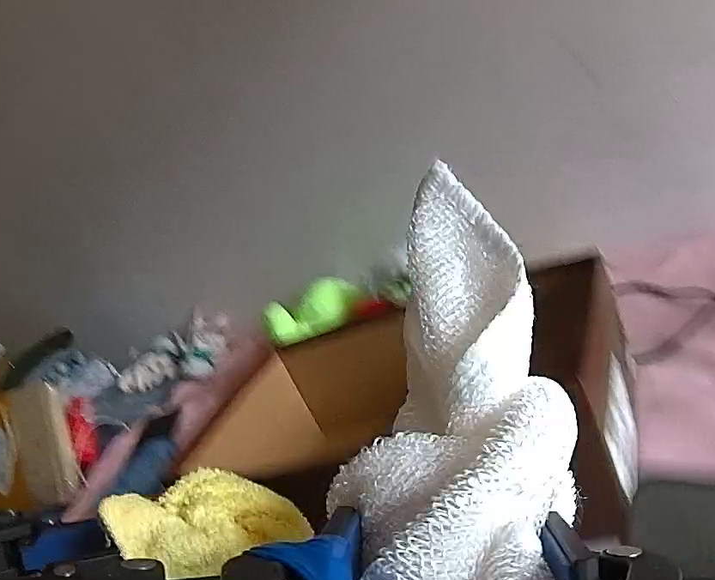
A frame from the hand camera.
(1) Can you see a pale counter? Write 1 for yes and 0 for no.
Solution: 0
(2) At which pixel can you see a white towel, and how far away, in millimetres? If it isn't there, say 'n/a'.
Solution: (x=471, y=450), 129 millimeters
